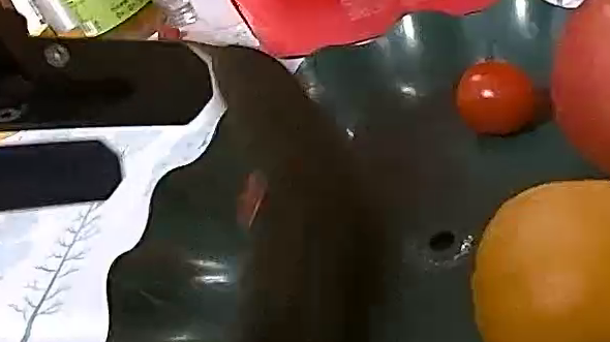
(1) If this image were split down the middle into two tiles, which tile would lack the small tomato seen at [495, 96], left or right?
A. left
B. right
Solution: A. left
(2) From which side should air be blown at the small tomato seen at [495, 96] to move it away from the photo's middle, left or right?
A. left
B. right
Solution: A. left
